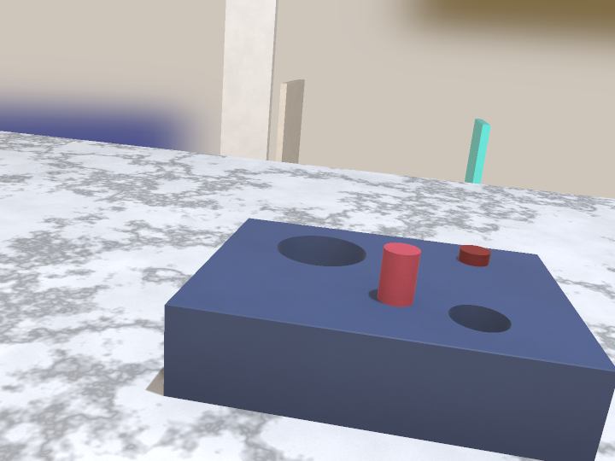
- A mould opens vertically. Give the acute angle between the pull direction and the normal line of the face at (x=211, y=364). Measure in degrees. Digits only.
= 90
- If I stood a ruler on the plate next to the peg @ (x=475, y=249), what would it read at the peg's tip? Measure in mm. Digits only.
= 7
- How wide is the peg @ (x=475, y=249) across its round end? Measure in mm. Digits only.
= 18
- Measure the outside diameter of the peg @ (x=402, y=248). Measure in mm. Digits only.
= 17
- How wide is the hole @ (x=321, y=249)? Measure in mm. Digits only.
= 53
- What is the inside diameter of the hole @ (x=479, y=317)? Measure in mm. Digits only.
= 28
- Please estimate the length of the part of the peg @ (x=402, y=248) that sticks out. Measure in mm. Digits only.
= 26
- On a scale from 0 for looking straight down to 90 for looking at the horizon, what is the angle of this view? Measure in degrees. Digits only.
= 73
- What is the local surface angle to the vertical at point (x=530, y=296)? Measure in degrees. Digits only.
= 90
